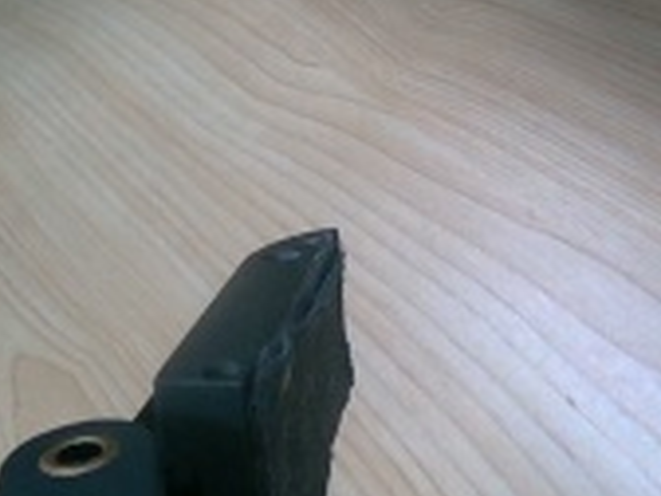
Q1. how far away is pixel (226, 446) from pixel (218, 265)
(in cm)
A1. My estimate is 19.1 cm.

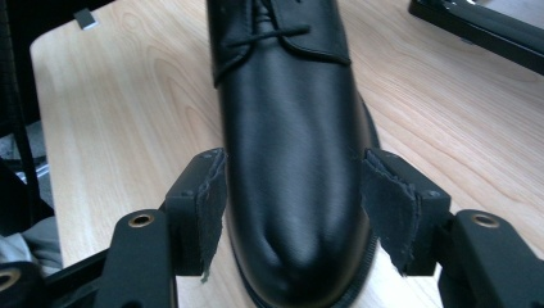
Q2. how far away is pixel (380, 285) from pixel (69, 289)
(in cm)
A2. My estimate is 14.1 cm.

